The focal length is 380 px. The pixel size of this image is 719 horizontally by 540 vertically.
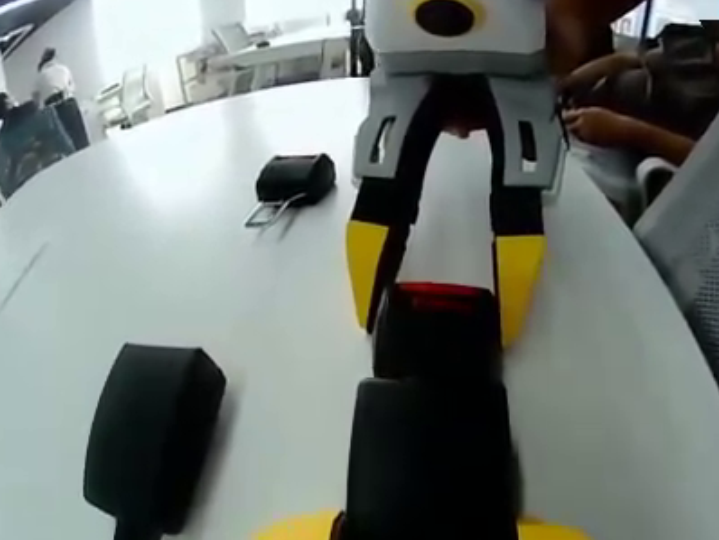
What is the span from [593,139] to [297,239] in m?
0.777

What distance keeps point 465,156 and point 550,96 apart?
16.8cm

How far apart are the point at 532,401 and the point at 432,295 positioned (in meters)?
0.061

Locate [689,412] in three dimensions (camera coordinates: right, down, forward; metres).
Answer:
(0.152, 0.061, 0.119)

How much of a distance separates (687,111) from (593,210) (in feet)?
2.305

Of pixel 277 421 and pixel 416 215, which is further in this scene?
pixel 416 215

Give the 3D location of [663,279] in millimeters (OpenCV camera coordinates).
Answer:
(212, -3, 209)

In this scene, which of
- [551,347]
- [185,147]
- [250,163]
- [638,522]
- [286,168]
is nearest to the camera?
[638,522]

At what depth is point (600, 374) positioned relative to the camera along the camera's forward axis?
0.144 m

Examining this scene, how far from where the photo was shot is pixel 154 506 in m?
0.104

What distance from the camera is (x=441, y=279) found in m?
0.200

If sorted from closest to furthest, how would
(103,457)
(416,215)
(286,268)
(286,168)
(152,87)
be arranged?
(103,457) < (416,215) < (286,268) < (286,168) < (152,87)

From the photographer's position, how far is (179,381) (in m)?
0.132

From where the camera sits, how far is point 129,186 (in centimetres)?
38.0

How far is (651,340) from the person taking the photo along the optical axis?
0.154 meters

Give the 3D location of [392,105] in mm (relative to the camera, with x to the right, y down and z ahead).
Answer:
(14, -84, 182)

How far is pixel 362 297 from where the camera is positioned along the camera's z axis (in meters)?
0.174

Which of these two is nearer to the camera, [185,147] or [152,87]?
[185,147]

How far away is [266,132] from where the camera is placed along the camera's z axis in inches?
16.75

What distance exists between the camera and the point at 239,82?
2.063 meters

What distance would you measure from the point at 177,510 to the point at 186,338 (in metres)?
0.094

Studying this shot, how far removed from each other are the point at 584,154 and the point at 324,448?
83.8 centimetres

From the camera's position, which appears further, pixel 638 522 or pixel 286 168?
pixel 286 168
